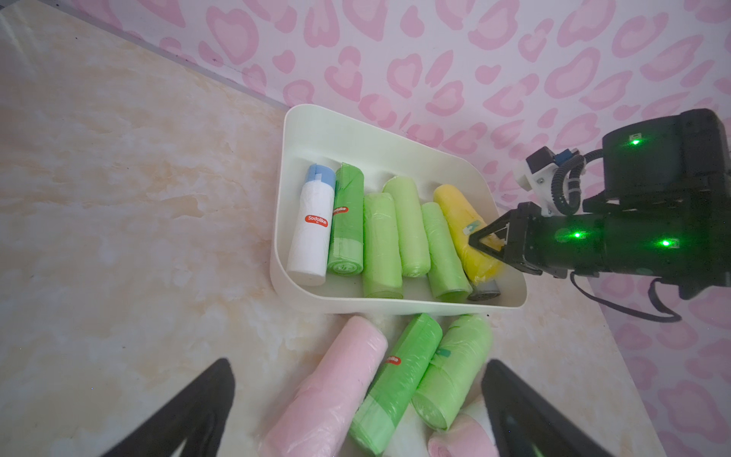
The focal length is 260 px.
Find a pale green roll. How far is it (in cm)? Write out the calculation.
Position in the image: (399, 186)
Edge pixels: (396, 176), (420, 275)
Apparent size = √((420 - 396)² + (275 - 176)²) = 102 px
True size ≈ 14.8 cm
Depth = focal length × true size / apparent size = 260 × 14.8 / 102 = 37.7 cm
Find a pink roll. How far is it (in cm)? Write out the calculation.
Position in the image: (308, 432)
Edge pixels: (303, 381), (353, 416)
Apparent size = √((353 - 303)² + (416 - 381)²) = 61 px
True size ≈ 5.3 cm
Depth = focal length × true size / apparent size = 260 × 5.3 / 61 = 22.6 cm
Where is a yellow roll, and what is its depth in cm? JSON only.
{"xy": [481, 265], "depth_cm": 35.0}
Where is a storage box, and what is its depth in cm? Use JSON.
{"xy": [326, 138], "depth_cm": 39.1}
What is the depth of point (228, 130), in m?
0.366
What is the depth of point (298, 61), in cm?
41.1
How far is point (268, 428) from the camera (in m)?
0.231
